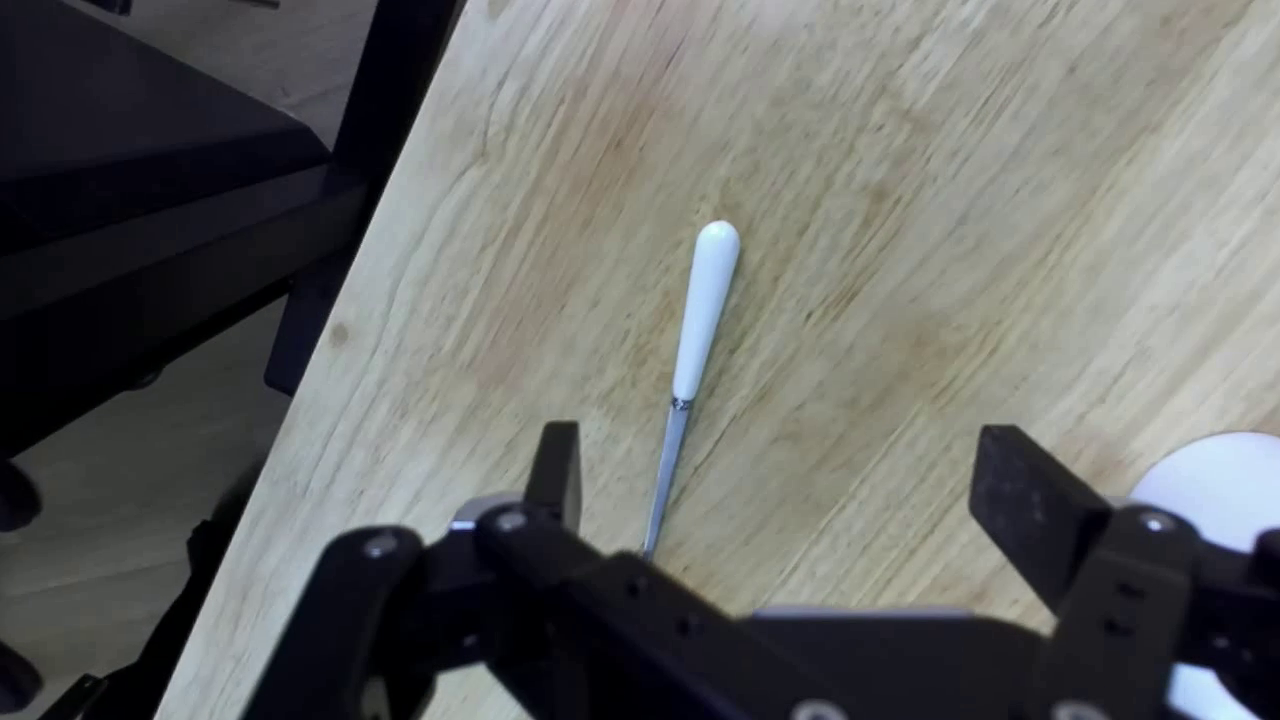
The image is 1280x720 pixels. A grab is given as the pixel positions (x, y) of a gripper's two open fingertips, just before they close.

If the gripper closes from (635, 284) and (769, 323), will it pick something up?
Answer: Yes

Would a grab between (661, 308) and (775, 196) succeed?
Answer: No

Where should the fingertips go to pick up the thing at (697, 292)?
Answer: [[665, 311], [741, 315]]

